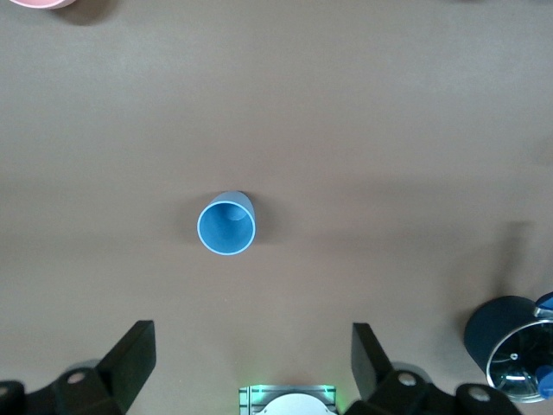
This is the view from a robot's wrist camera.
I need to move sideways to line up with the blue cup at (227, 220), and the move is 6.8cm left.
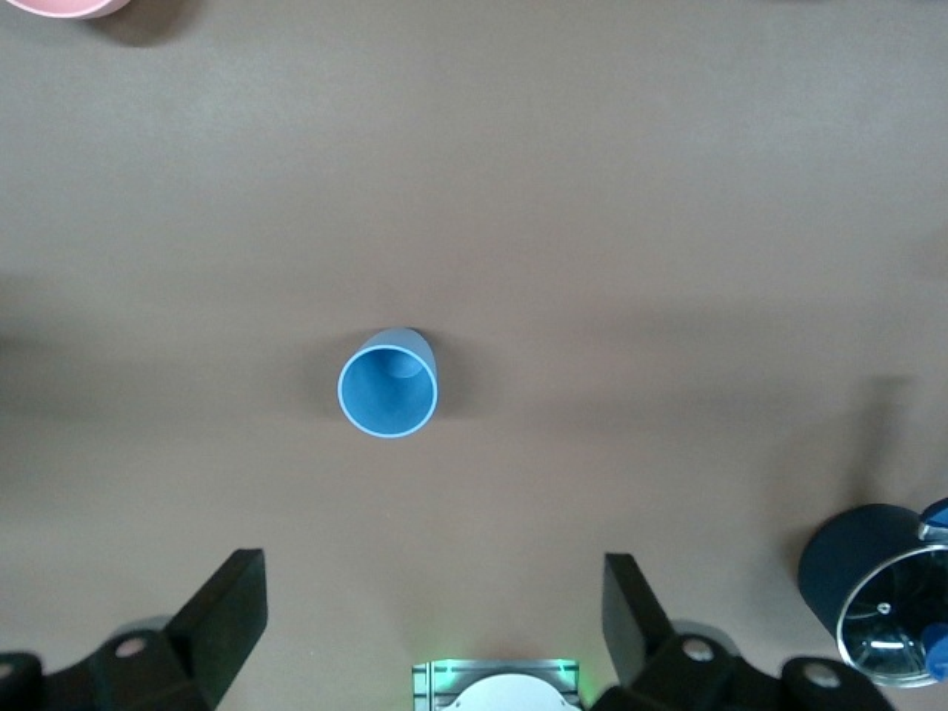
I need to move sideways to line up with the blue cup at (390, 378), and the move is 6.9cm left.
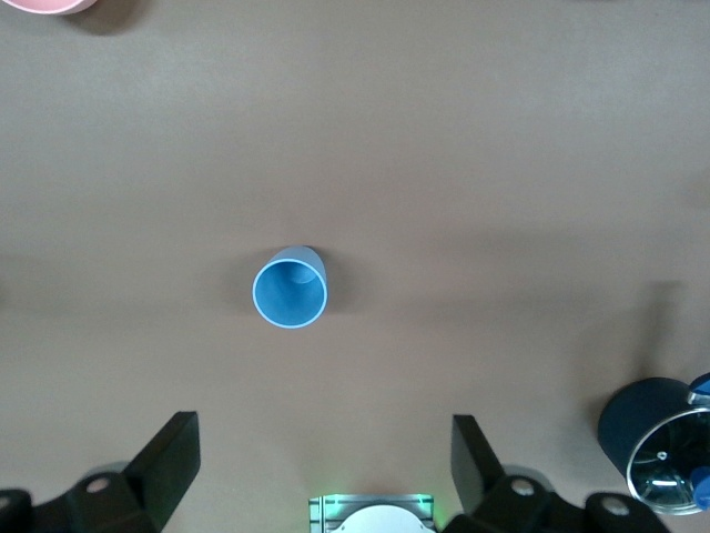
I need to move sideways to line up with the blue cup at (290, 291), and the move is 6.9cm left.
